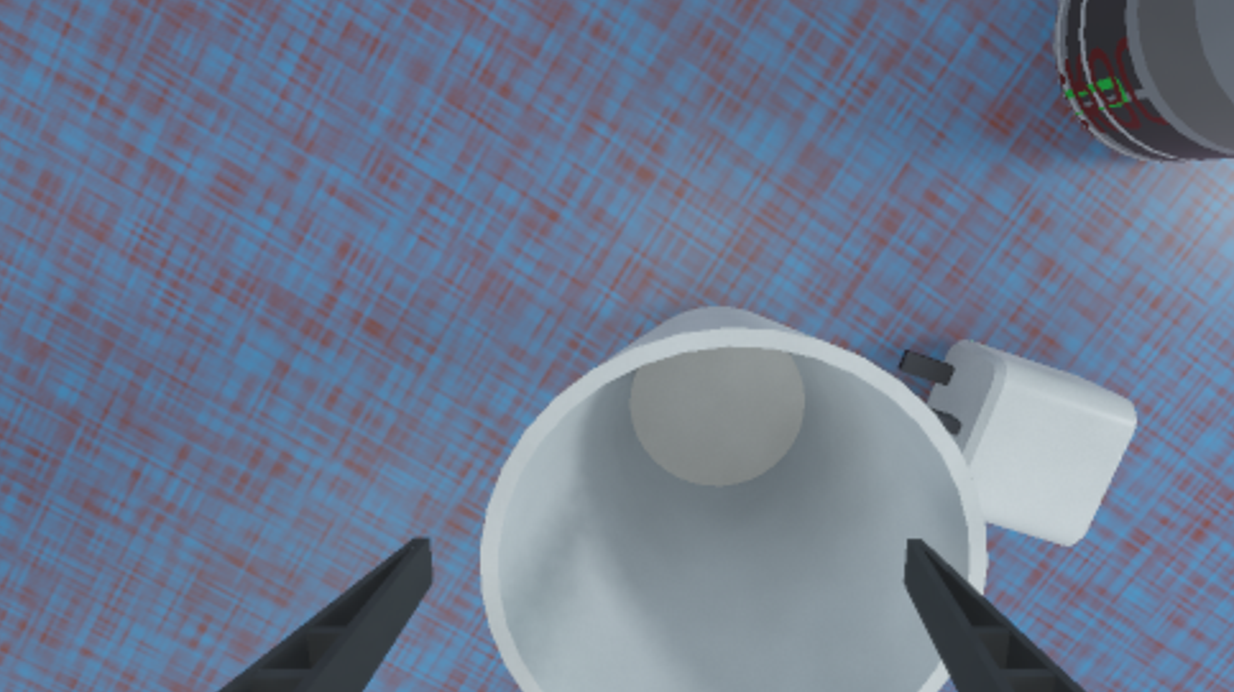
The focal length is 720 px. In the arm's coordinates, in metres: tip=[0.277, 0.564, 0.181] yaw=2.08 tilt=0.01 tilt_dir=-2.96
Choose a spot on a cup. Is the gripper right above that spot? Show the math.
Cup: at (726, 555)
Spot straight below the gripper: (681, 399)
Offset right in the picture ≈ 0.013 m
Offset up in the picture ≈ -0.034 m
Picture right, in the arm's axes = (cos(yaw), sin(yaw)) = (cos(2.08), sin(2.08)) = (-0.487, 0.873)
Picture up, in the arm's axes = (-sin(yaw), cos(yaw)) = (-0.873, -0.487)
Move = offset right × picture right + offset up × picture up = 0.013 × (-0.487, 0.873) + (-0.034) × (-0.873, -0.487) = (0.023, 0.028) m
Target = tip + move = (0.277, 0.564) + (0.023, 0.028) = (0.300, 0.592) m
Distance to move = √(0.023² + 0.028²) = 0.036 m
Lined up (within 0.02 m)? 0.036 ≥ 0.02, so no
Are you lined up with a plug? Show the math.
Plug: at (1028, 435)
Spot straight below the gripper: (681, 399)
Offset right in the picture ≈ 0.093 m
Offset up in the picture ≈ 0.001 m
Picture right, in the arm's axes = (cos(yaw), sin(yaw)) = (cos(2.08), sin(2.08)) = (-0.487, 0.873)
Picture up, in the arm's axes = (-sin(yaw), cos(yaw)) = (-0.873, -0.487)
Move = offset right × picture right + offset up × picture up = 0.093 × (-0.487, 0.873) + 0.001 × (-0.873, -0.487) = (-0.046, 0.081) m
Target = tip + move = (0.277, 0.564) + (-0.046, 0.081) = (0.231, 0.645) m
Distance to move = √((-0.046)² + 0.081²) = 0.093 m
Lined up (within 0.02 m)? 0.093 ≥ 0.02, so no
